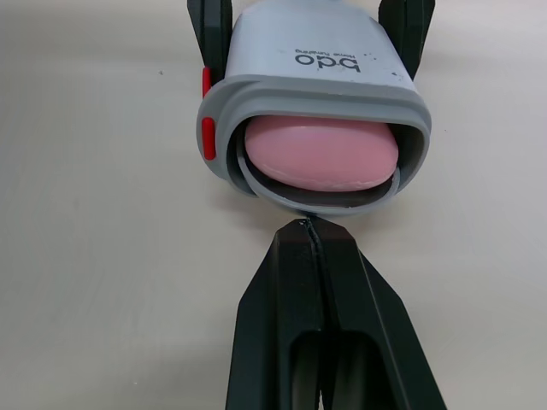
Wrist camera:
viewer distance to the spot at [302, 215] ... 11.0 cm.
estimated depth of the pink soap bar at [321, 153] ... 10.0 cm.
sensor-to-spot at [344, 246] distance ... 7.8 cm.
the spot at [96, 249] camera range ... 13.3 cm.
the spot at [221, 160] distance from lens ... 10.8 cm.
direct distance the spot at [249, 302]–the pink soap bar at [321, 153] ... 5.3 cm.
nearer the camera, the spot at [405, 24] or the spot at [249, 302] ... The spot at [249, 302].
the spot at [405, 24] / the spot at [343, 164] distance ... 7.1 cm.
